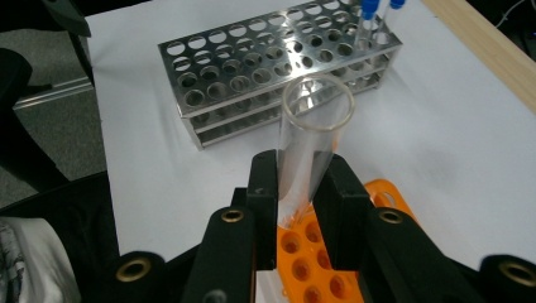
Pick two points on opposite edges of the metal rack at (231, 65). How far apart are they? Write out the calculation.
Actual size ≈ 19.8 cm
Opposite edges: (176, 97), (355, 38)
Size in pixels = √((355 − 176)² + (97 − 38)²) = 188 px
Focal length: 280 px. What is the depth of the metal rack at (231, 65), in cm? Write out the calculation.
Distance from the camera = focal length × actual size ÷ size in pixels = 280 × 19.8 ÷ 188 = 29.5 cm
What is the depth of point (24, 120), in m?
1.13
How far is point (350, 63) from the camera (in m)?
0.29
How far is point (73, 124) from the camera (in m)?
1.12
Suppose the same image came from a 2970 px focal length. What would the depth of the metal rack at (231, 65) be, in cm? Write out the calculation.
Distance from the camera = focal length × actual size ÷ size in pixels = 2970 × 19.8 ÷ 188 = 312.8 cm
